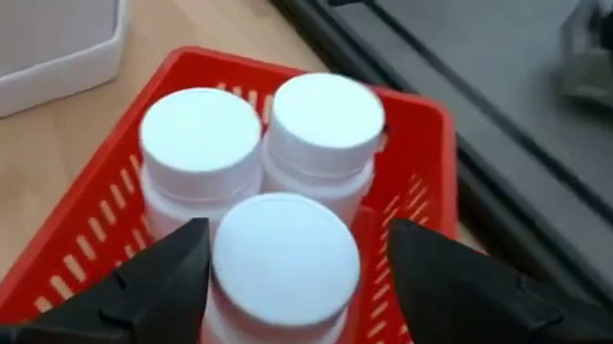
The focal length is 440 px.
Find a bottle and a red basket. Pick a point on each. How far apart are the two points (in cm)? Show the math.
Bottle: at (200, 124), depth: about 12.9 cm
Red basket: at (94, 233), depth: about 13.9 cm
Gap in the image plane: about 4.8 cm
Depth gap = 13.9 - 12.9 = 1.0 cm
Total distance = sqrt(gap in the image plane^2 + depth gap^2) = sqrt(4.8^2 + 1.0^2) = 4.9 cm
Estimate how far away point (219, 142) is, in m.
0.125
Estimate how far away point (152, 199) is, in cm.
13.0
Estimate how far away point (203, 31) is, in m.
0.289
